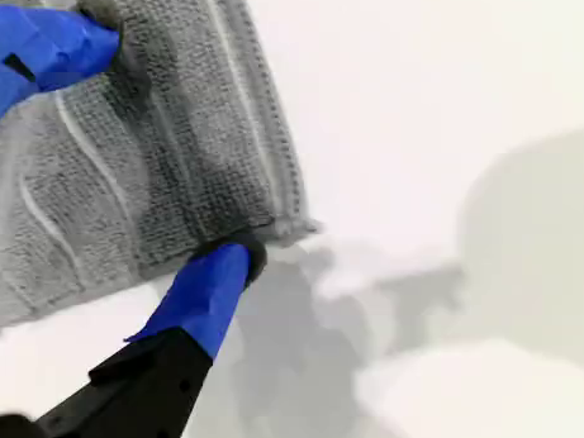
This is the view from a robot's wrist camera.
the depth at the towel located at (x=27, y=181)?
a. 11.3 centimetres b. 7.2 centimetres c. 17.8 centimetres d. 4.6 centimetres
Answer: c
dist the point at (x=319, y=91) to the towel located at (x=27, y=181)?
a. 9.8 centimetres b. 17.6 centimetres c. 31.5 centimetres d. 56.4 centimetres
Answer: a
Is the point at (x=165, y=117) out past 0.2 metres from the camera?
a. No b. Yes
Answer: a
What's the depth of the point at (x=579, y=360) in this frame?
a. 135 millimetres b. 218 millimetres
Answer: a
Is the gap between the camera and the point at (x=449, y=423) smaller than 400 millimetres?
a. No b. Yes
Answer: b
